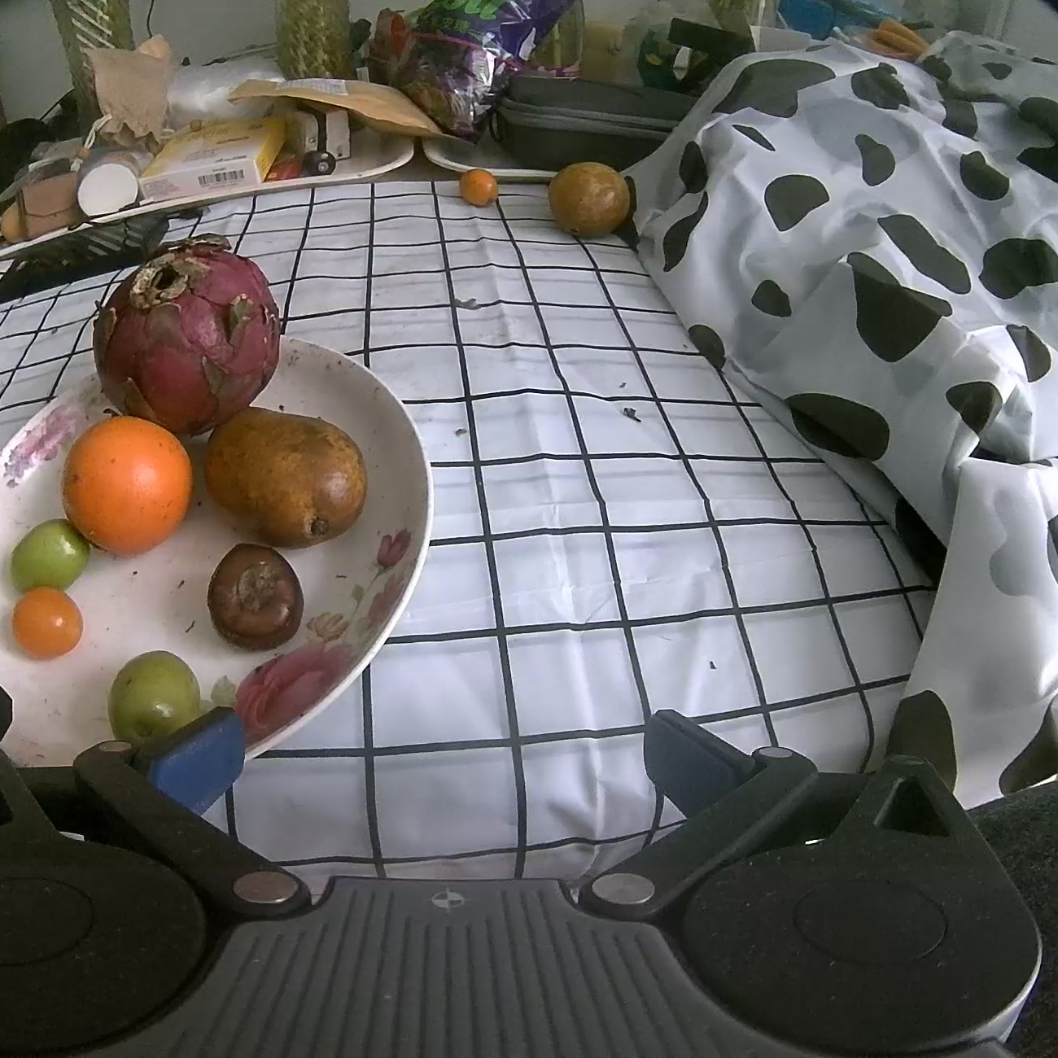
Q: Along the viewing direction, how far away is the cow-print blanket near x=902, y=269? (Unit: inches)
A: 9.3 in
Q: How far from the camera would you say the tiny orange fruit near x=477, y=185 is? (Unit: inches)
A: 14.7 in
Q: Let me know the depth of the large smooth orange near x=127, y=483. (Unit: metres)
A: 0.187 m
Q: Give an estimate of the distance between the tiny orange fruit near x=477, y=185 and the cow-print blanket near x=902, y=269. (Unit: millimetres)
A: 289 mm
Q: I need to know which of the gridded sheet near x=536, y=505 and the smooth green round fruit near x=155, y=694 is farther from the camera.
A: the gridded sheet
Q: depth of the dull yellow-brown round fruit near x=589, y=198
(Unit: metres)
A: 0.334 m
